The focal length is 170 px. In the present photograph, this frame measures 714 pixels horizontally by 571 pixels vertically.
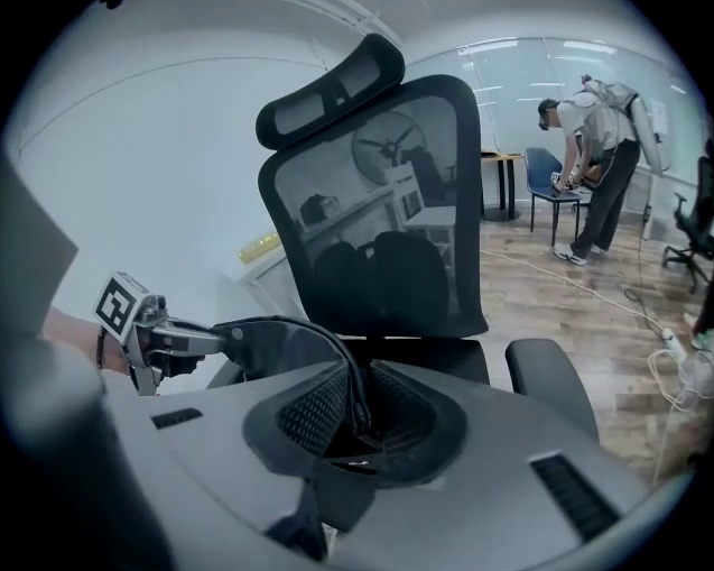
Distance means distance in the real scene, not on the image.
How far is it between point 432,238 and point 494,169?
9.157 feet

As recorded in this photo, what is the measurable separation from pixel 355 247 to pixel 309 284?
172 mm

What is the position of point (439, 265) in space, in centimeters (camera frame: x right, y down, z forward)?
(16.7, -4.0, 31.8)

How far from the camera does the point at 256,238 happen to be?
0.926m

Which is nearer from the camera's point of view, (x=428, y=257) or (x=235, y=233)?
(x=428, y=257)

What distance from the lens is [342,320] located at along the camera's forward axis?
0.484m

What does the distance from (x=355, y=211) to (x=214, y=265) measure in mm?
891

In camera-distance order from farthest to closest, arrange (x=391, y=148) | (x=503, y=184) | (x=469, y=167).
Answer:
(x=503, y=184)
(x=391, y=148)
(x=469, y=167)

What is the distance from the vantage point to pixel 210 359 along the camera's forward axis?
2.378ft

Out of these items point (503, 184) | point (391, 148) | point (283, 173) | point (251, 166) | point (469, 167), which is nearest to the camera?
point (469, 167)

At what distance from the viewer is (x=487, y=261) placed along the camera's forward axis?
1194mm

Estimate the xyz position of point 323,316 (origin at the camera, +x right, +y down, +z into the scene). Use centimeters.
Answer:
(-10.0, 9.4, 49.6)

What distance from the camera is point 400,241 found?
335 mm

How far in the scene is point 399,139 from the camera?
0.806 ft

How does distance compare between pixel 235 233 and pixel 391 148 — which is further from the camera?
pixel 235 233

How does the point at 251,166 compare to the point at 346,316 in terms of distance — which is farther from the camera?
the point at 251,166

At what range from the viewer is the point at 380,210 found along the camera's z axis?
326mm

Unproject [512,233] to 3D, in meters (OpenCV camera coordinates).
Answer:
(1.608, -0.526, 1.327)

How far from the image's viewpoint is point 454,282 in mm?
320

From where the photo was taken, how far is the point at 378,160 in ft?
0.925

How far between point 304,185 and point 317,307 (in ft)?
1.086

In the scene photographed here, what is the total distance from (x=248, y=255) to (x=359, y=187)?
400 mm

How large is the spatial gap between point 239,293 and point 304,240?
74.5cm
